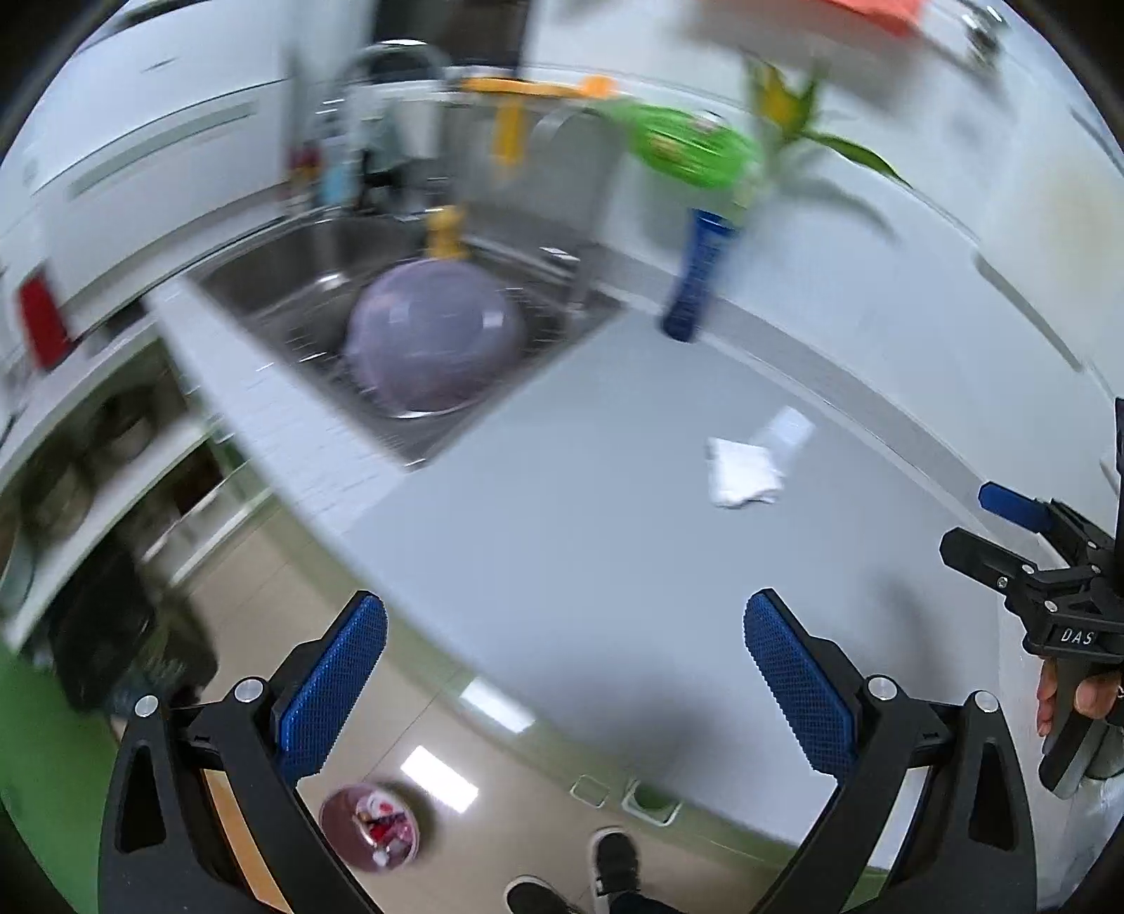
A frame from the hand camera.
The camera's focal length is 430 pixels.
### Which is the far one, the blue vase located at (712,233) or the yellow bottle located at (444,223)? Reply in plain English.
The yellow bottle, by depth.

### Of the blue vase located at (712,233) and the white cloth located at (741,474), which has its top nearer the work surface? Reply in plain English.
The white cloth is less tall.

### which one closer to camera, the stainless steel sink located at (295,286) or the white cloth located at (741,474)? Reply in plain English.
Going with the white cloth.

